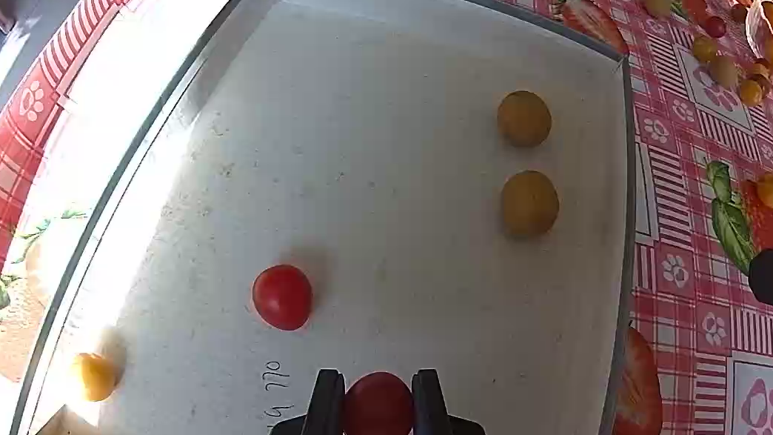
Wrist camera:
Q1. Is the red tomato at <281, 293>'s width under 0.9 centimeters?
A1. No

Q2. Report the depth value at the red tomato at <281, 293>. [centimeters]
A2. About 16.0 centimeters

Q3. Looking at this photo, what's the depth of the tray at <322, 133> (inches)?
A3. About 8.1 inches

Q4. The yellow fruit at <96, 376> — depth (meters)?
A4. About 0.148 meters

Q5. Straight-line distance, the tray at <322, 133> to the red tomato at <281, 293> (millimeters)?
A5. About 85 millimeters

